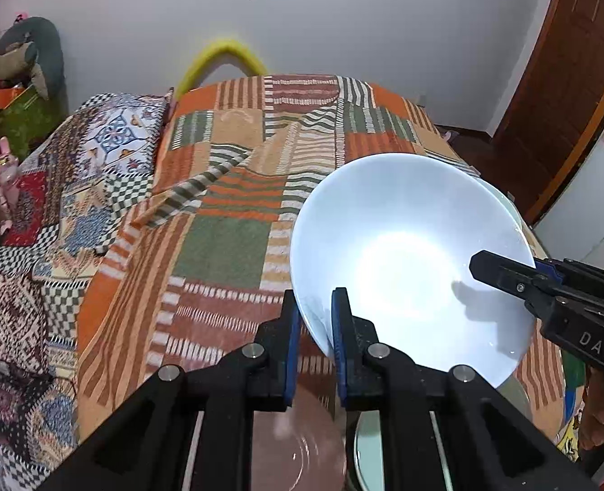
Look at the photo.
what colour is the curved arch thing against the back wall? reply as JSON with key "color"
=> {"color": "yellow"}
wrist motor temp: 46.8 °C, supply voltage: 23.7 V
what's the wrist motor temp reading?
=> 46.8 °C
How far is the pinkish-brown plate at (290,459) from me, looking through this camera? Answer in a sentence.
=> Looking through the camera, the pinkish-brown plate at (290,459) is about 0.196 m away.
Depth to the large white bowl at (408,260), please. Answer in a sentence.
=> The large white bowl at (408,260) is at a depth of 0.164 m.
What's the distance from my viewpoint to the spot at (118,138)? Answer in a sentence.
=> The estimated depth of the spot at (118,138) from the camera is 0.485 m.
If you measured straight from the pinkish-brown plate at (290,459) to the yellow foam tube at (223,47) with a ruler, what would you get? Answer in a sentence.
=> The Euclidean distance from the pinkish-brown plate at (290,459) to the yellow foam tube at (223,47) measures 1.442 m.
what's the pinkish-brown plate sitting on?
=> the patchwork cloth
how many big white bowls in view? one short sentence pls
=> There is one big white bowl.
